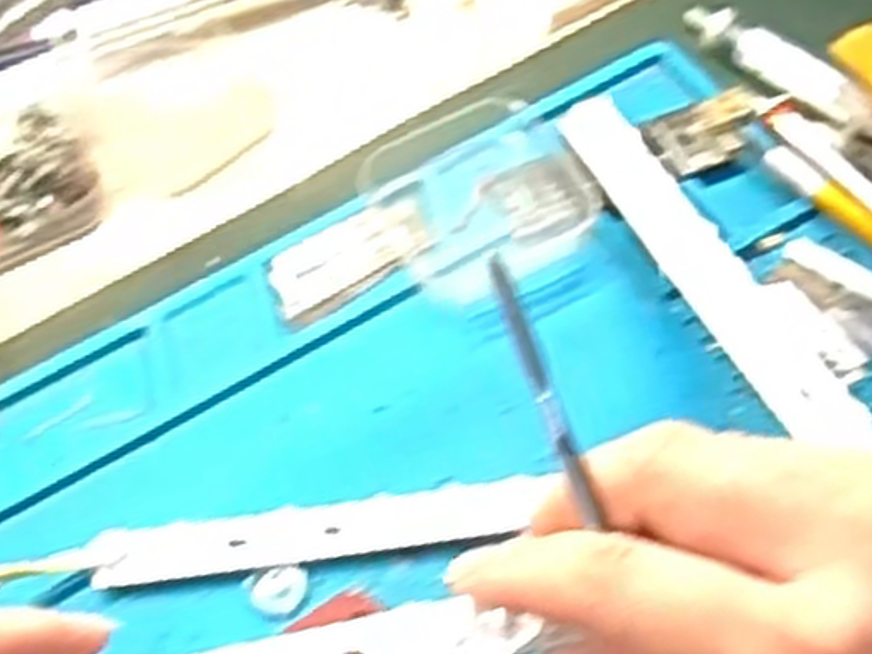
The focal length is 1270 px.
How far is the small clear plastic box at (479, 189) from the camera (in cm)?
40.8
